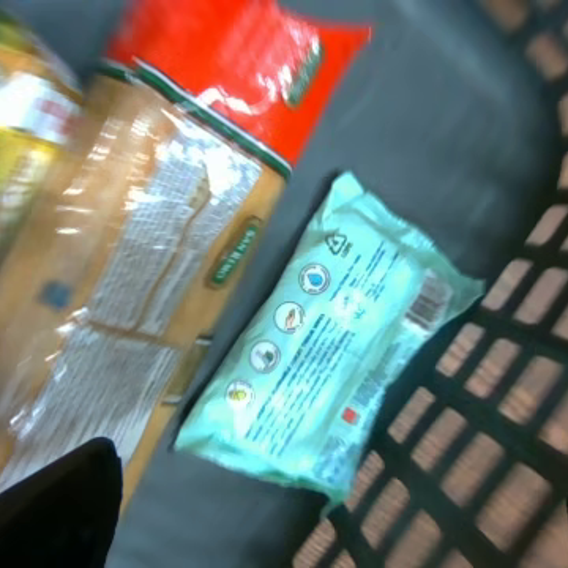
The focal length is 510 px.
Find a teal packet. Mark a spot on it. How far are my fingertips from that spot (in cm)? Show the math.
Where the fingertips would meet: pixel (331, 467), depth ~ 9.5 cm
Teal packet: pixel (371, 291), depth ~ 22.2 cm
Forward = object depth - fingertip depth = 22.2 - 9.5 = 12.7 cm
Right of the fingertips ~ 1.6 cm
Down from the fingertips ~ -3.1 cm
Straight-line distance = sqrt(forward**2 + right**2 + down**2) = sqrt(12.7**2 + 1.6**2 + (-3.1)**2) = 13.2 cm
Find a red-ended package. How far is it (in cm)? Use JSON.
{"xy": [245, 62], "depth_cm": 18.2}
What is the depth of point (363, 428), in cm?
21.8
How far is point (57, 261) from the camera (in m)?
0.171
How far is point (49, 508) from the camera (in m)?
0.076
